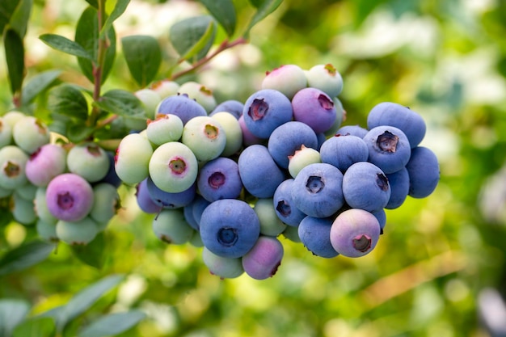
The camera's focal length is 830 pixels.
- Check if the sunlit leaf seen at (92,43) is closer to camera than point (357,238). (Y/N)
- N
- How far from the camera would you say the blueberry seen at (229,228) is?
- around 0.220 m
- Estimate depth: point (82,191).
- around 0.254 m
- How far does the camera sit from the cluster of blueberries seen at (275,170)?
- around 0.224 m
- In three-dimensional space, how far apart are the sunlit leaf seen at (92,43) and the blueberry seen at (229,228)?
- around 0.083 m
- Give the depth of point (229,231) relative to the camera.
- around 0.221 m
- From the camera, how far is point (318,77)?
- around 0.240 m
